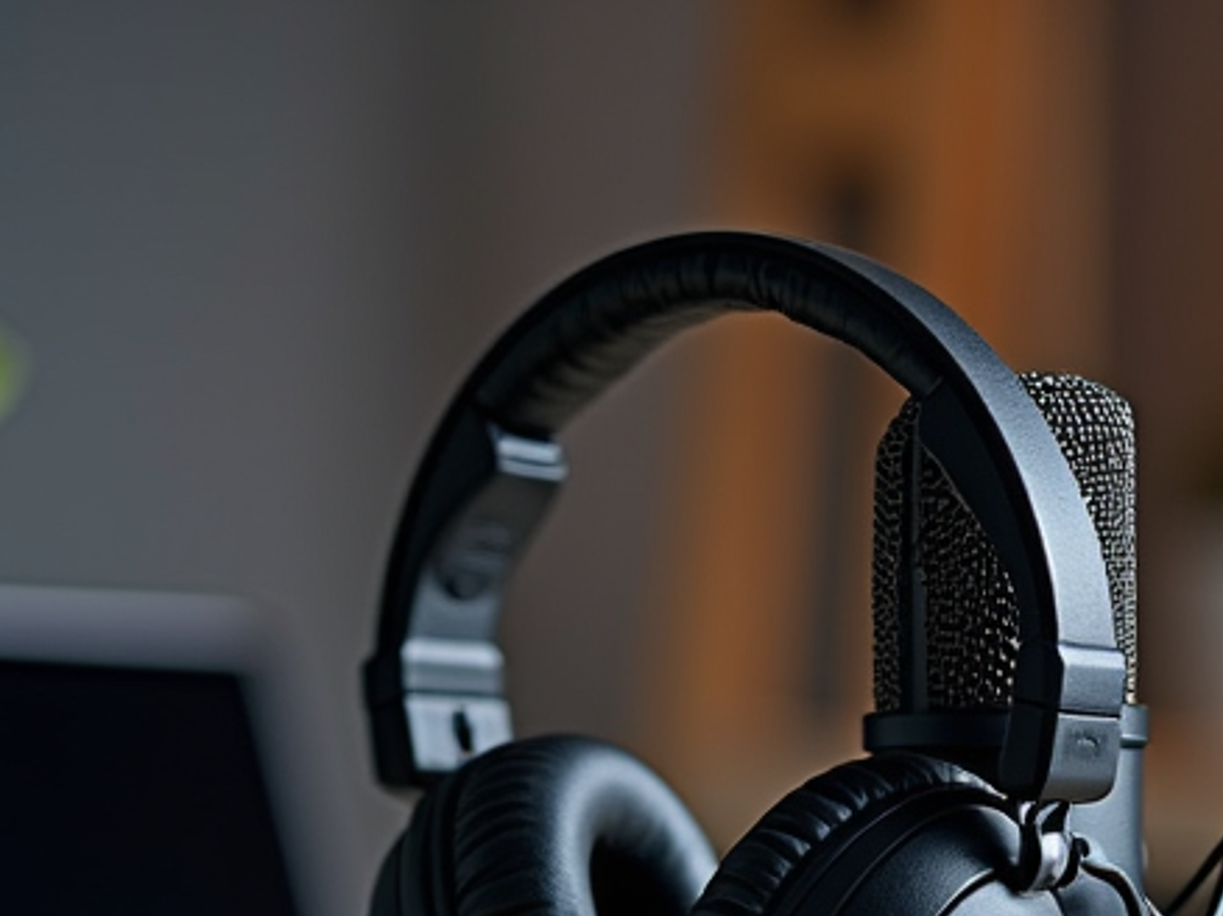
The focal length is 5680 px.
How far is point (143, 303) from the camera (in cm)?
190.4
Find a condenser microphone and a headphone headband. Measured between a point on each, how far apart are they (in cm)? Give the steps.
Condenser microphone: at (1109, 906), depth ≈ 103.2 cm
Headphone headband: at (610, 342), depth ≈ 107.6 cm
Gap in the image plane ≈ 14.2 cm
Depth gap = 107.6 − 103.2 = 4.4 cm
Straight-line distance = √(gap in the image plane² + depth gap²) = √(14.2² + 4.4²) = 14.9 cm
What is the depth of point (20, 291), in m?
1.816
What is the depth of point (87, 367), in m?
1.865
